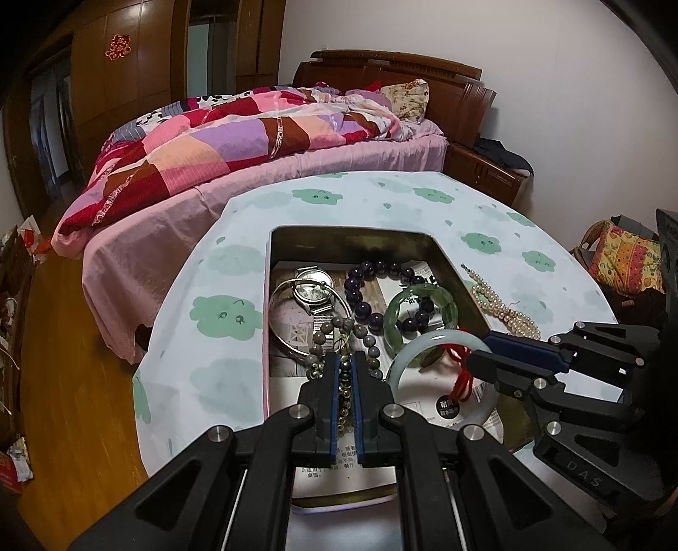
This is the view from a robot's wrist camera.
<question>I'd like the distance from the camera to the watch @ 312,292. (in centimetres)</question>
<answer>Close to 21.0 centimetres.</answer>
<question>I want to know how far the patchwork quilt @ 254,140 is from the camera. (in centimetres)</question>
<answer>Roughly 73.0 centimetres from the viewpoint.</answer>
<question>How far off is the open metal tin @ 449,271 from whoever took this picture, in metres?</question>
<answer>The depth is 0.207 metres.</answer>
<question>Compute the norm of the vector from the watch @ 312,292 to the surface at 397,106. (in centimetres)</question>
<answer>Approximately 173.4 centimetres.</answer>
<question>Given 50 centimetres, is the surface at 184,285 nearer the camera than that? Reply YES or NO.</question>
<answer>YES</answer>
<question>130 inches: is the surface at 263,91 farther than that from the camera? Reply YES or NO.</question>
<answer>NO</answer>
